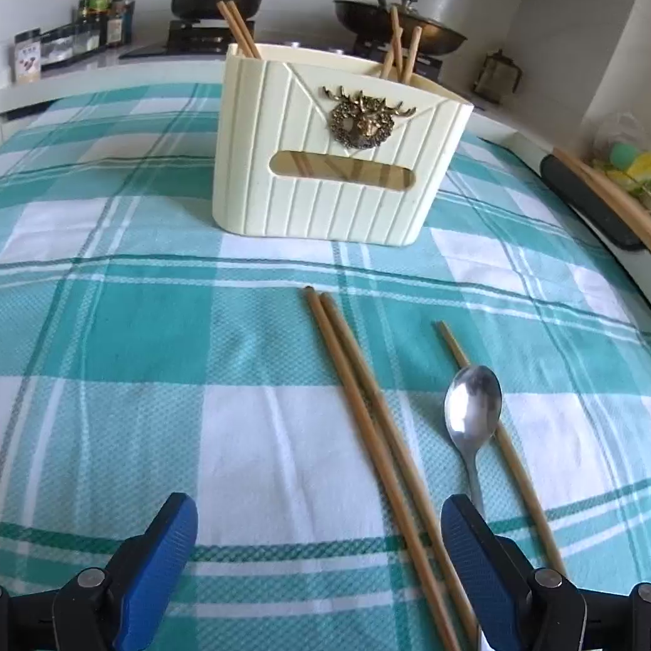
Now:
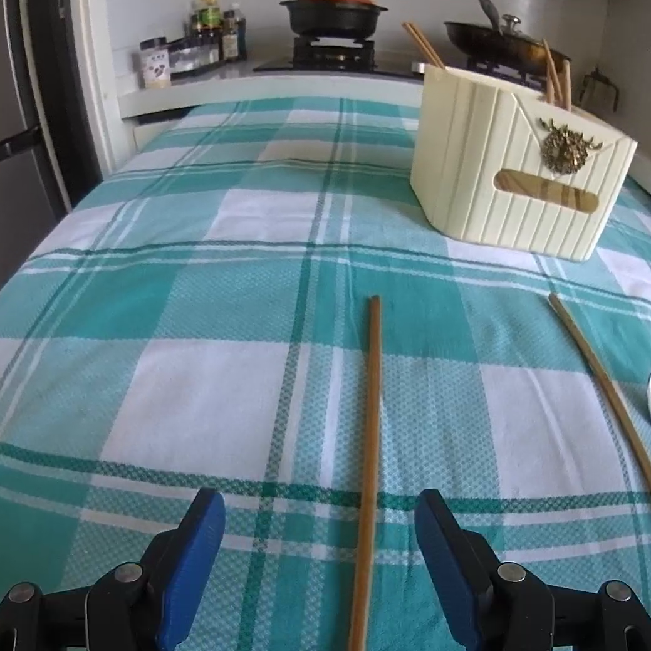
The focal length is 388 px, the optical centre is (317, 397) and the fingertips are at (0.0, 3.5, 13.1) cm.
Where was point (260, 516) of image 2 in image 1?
out of view
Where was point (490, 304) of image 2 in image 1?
[247, 310]
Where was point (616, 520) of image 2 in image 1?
[359, 574]
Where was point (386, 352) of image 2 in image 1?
[105, 380]
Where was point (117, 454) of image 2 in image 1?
out of view
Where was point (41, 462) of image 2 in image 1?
out of view
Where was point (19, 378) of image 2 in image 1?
out of view
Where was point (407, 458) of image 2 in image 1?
[100, 498]
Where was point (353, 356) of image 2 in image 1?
[72, 387]
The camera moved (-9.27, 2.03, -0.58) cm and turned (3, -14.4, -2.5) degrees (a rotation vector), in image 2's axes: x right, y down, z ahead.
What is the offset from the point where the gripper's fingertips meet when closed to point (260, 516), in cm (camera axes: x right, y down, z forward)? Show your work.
Match in image 1: out of view, so can't triangulate
Depth by eye ≈ 14.3 cm
Right of the camera ≈ -2.2 cm
Down from the camera ≈ 4.6 cm
From the fingertips = (right, down, depth) - fingertips = (-2.2, 4.6, 14.3) - (0.0, 3.5, 13.1) = (-2.2, 1.1, 1.2) cm
Between the fingers? maybe
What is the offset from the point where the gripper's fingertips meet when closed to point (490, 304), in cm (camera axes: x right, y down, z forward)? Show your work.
Match in image 1: (247, 310)
Lens distortion: too large to triangulate
Depth by eye ≈ 22.2 cm
Right of the camera ≈ 10.9 cm
Down from the camera ≈ -5.8 cm
From the fingertips = (right, down, depth) - fingertips = (10.9, -5.8, 22.2) - (0.0, 3.5, 13.1) = (10.9, -9.3, 9.1) cm
Between the fingers? no
